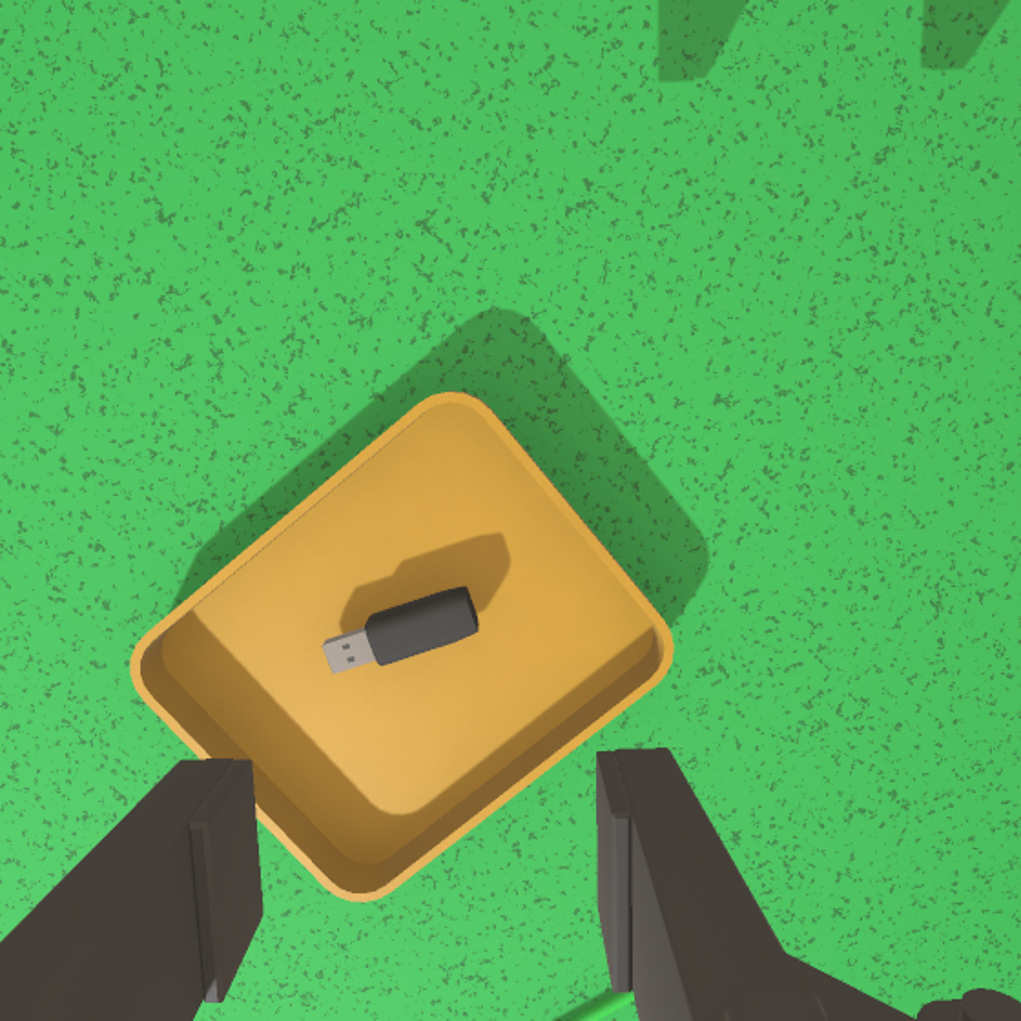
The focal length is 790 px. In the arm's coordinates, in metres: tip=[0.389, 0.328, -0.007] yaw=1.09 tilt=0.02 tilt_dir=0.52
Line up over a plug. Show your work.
Plug: at (405, 631)
Where the gripper would land: (456, 625)
Error right in the picture ≈ -0.013 m
Error up in the picture ≈ -0.001 m
Picture right, in the arm's axes = (cos(yaw), sin(yaw)) = (cos(1.09), sin(1.09)) = (0.462, 0.887)
Picture up, in the arm's axes = (-sin(yaw), cos(yaw)) = (-0.887, 0.462)
Move = error right × picture right + error up × picture up = -0.013 × (0.462, 0.887) + (-0.001) × (-0.887, 0.462) = (-0.005, -0.012) m
New position = tip + move = (0.389, 0.328) + (-0.005, -0.012) = (0.384, 0.316) m
Length of the move = √((-0.005)² + (-0.012)²) = 0.013 m
Lined up already (within 0.02 m)? 0.013 < 0.02, so yes
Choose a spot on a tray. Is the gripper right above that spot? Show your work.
Tray: at (427, 719)
Where the gripper would land: (456, 625)
Error right in the picture ≈ -0.009 m
Error up in the picture ≈ -0.030 m
Picture right, in the arm's axes = (cos(yaw), sin(yaw)) = (cos(1.09), sin(1.09)) = (0.462, 0.887)
Picture up, in the arm's axes = (-sin(yaw), cos(yaw)) = (-0.887, 0.462)
Move = error right × picture right + error up × picture up = -0.009 × (0.462, 0.887) + (-0.030) × (-0.887, 0.462) = (0.022, -0.022) m
New position = tip + move = (0.389, 0.328) + (0.022, -0.022) = (0.411, 0.306) m
Length of the move = √(0.022² + (-0.022)²) = 0.031 m
Lined up (within 0.02 m)? 0.031 ≥ 0.02, so no
